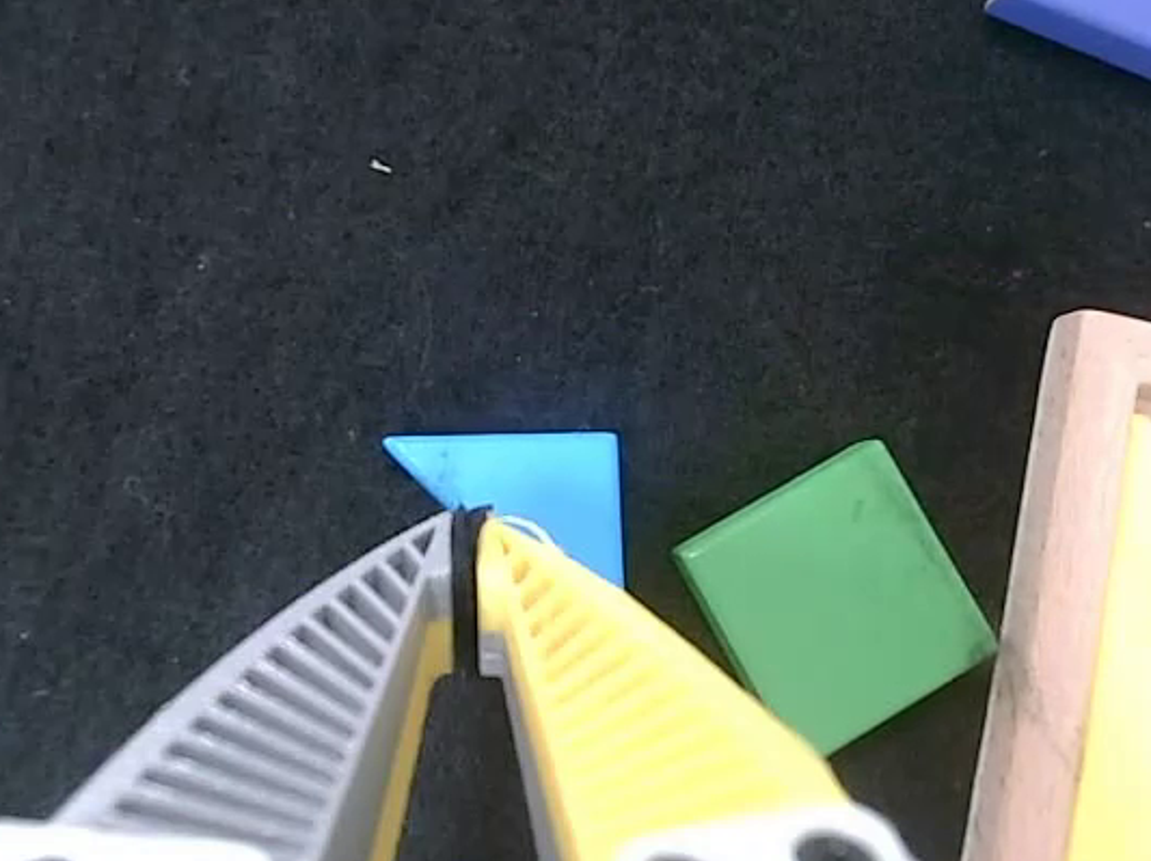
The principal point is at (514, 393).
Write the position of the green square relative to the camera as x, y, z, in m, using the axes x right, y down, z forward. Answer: [0.047, 0.031, 0.141]
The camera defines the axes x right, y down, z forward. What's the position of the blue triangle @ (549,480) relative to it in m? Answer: [0.005, 0.012, 0.141]
